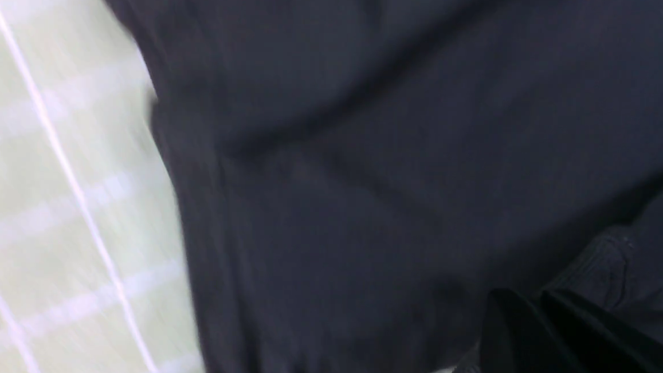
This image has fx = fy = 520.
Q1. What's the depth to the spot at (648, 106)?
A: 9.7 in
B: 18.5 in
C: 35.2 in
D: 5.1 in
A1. A

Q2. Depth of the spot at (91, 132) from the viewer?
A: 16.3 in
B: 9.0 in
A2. B

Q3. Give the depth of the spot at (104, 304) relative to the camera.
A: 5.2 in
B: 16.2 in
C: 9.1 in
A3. C

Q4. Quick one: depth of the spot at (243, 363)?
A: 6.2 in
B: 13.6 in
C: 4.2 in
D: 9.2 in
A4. D

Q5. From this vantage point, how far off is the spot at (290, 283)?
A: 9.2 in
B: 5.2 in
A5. A

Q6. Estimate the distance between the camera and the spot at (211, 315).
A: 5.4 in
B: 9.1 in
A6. B

